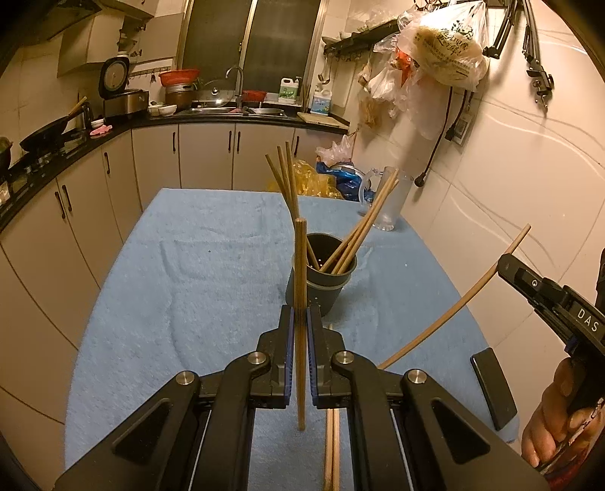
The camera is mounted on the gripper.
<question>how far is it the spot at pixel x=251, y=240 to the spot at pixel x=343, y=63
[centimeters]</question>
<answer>Approx. 164.7cm.</answer>
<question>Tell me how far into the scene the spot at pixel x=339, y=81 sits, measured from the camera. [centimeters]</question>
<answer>Approx. 136.8cm.</answer>
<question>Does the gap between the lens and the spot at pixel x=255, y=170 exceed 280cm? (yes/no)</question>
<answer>No.</answer>
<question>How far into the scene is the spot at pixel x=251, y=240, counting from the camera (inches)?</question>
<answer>Approx. 17.4in.</answer>
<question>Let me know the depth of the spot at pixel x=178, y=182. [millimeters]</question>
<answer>Approx. 1390mm.</answer>
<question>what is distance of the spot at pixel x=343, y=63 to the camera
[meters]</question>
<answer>Approx. 1.274m.</answer>
